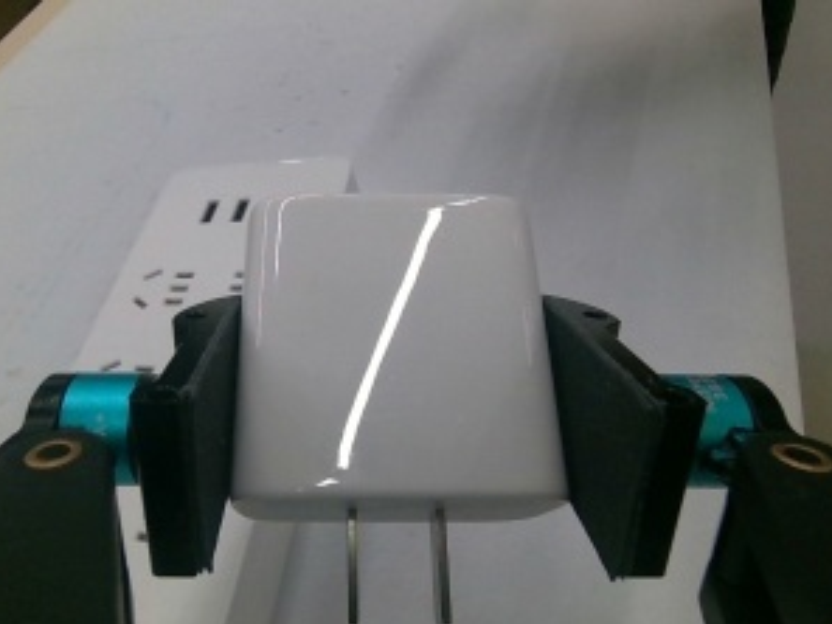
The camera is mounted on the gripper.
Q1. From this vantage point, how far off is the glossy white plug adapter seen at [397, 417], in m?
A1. 0.077 m

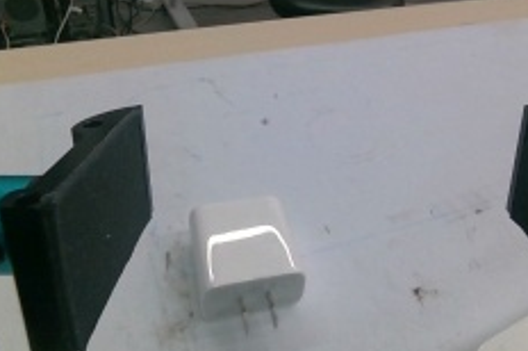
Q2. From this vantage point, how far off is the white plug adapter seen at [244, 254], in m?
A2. 0.225 m

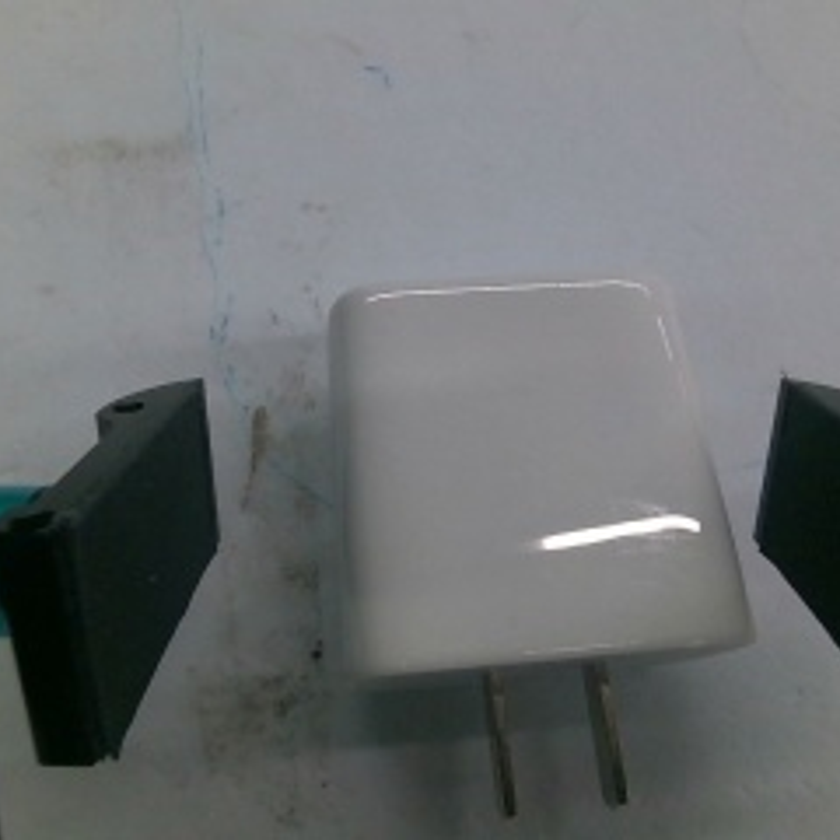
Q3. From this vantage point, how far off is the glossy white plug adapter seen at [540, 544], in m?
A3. 0.086 m

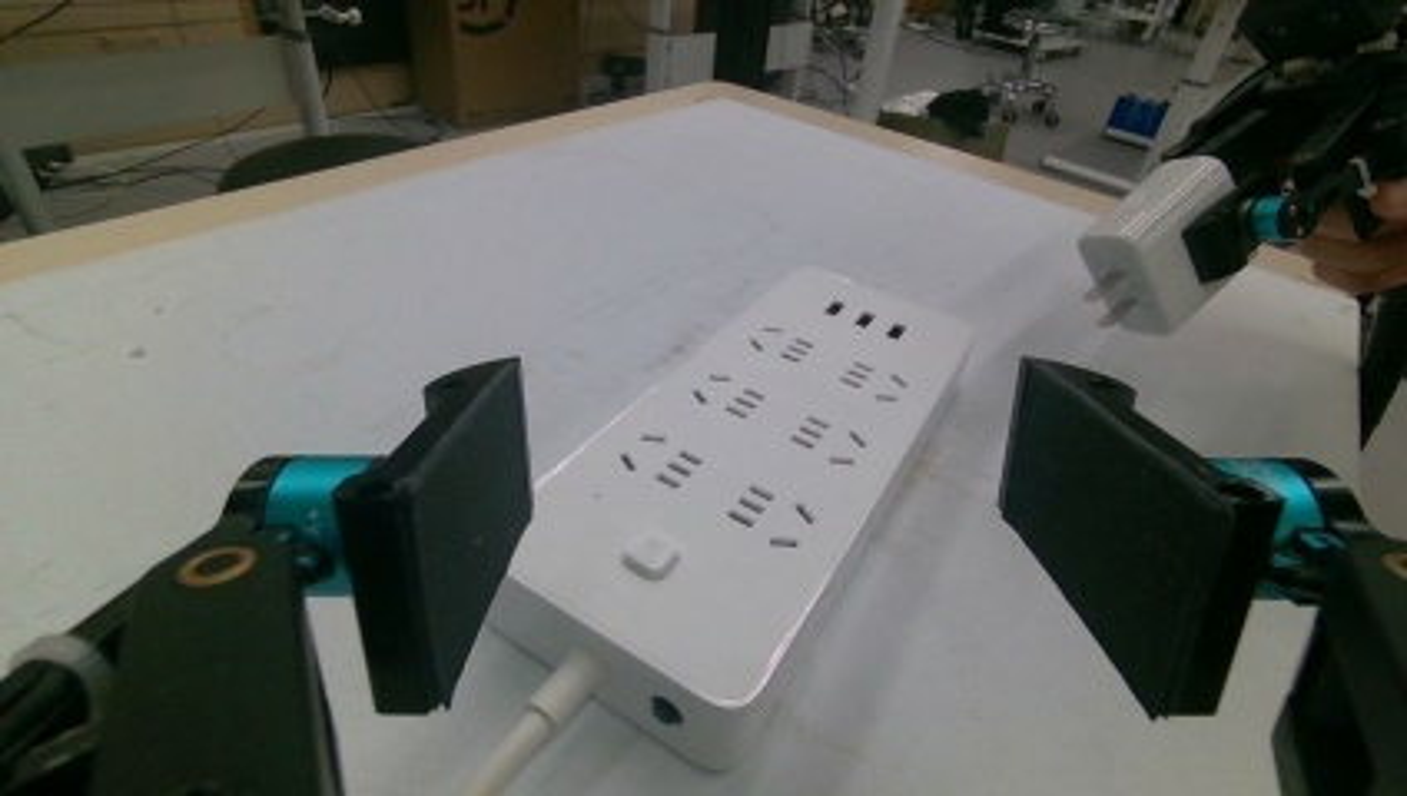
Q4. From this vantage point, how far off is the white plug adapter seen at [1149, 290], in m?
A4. 0.259 m

